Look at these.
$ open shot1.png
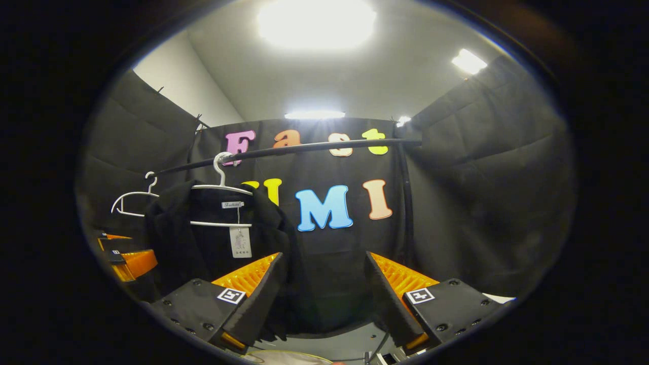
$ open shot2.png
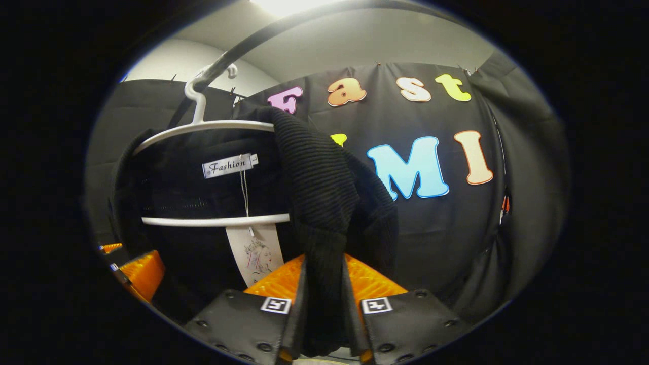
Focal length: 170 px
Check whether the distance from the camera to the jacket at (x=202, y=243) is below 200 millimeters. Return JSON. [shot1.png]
{"result": false}
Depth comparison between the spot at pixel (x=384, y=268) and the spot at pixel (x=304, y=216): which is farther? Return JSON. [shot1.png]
{"result": "spot at pixel (x=304, y=216)"}
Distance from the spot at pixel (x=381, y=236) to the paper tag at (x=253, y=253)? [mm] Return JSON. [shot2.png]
{"result_mm": 126}
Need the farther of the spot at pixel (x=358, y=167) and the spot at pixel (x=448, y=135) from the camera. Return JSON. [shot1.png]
{"result": "spot at pixel (x=358, y=167)"}
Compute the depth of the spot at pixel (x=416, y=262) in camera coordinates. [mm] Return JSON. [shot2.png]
{"result_mm": 594}
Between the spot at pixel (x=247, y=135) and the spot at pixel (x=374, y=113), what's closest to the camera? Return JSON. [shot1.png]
{"result": "spot at pixel (x=247, y=135)"}
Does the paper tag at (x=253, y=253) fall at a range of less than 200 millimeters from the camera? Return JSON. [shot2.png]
{"result": true}
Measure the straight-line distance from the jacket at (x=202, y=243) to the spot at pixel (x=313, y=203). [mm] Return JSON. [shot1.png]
{"result_mm": 782}
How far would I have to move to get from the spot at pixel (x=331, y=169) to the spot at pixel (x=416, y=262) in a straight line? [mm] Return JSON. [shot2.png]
{"result_mm": 762}
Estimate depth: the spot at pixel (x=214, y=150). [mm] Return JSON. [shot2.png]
{"result_mm": 127}
